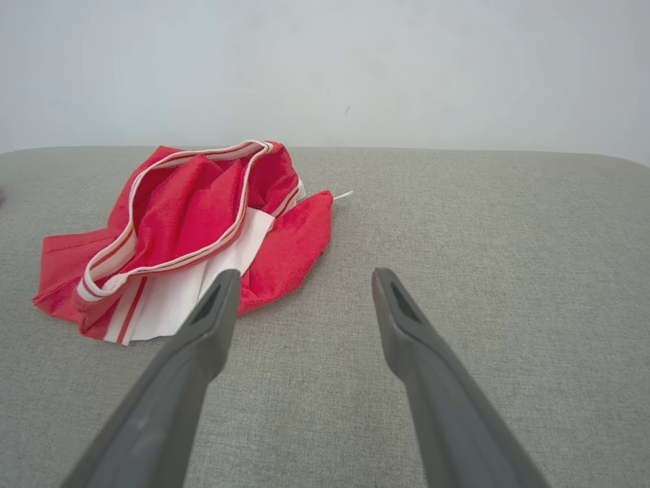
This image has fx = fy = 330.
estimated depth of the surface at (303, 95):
57 cm
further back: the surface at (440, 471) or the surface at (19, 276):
the surface at (19, 276)
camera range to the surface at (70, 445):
19 cm
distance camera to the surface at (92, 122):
65 cm
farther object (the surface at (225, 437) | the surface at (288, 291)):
the surface at (288, 291)
